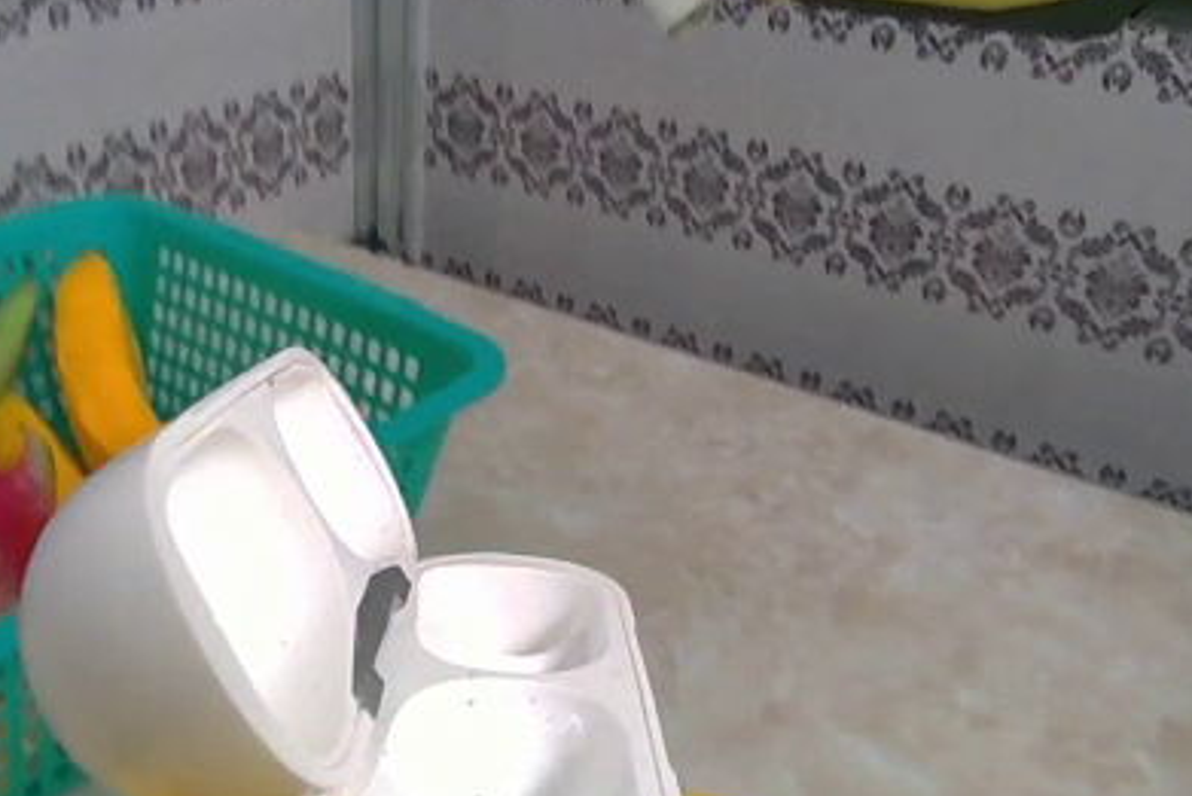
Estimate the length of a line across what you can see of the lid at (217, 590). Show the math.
Real span: about 2.1 cm
Opposite edges: (133, 450), (336, 788)
Span in the image = sqrt((336 - 133)^2 + (788 - 450)^2) = 394 px
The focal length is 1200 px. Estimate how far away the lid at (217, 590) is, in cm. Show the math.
Depth = focal length * real span / span in the image = 1200 * 2.1 / 394 = 6.4 cm
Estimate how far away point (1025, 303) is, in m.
0.66
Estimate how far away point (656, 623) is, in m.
0.49
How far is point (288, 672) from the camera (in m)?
0.07
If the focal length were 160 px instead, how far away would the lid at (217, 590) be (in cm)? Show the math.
Depth = focal length * real span / span in the image = 160 * 2.1 / 394 = 0.9 cm
